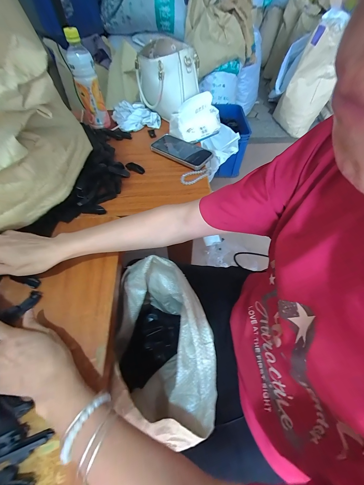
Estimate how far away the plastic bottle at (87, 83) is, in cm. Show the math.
Endpoints: (69, 26), (101, 128)
Actual size: about 29.2 cm
Apparent size = sqrt((101 - 69)^2 + (128 - 26)^2) = 107 px
Focal length: about 200 px
Depth = focal length * actual size / apparent size = 200 * 29.2 / 107 = 54.6 cm
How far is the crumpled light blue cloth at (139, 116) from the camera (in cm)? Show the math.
Endpoints: (112, 115), (161, 121)
Actual size: about 16.3 cm
Apparent size = sqrt((161 - 112)^2 + (121 - 115)^2) = 49 px
Depth = focal length * actual size / apparent size = 200 * 16.3 / 49 = 66.5 cm
